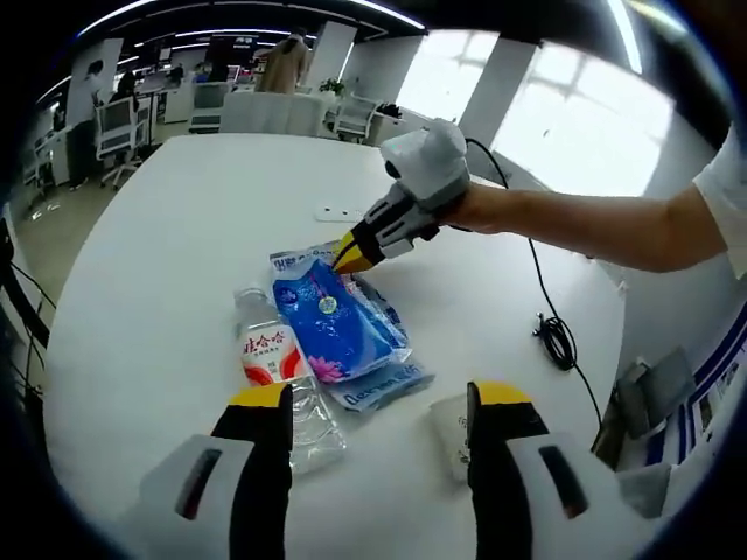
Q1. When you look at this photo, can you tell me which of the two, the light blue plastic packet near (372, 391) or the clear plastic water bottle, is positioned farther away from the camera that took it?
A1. the light blue plastic packet

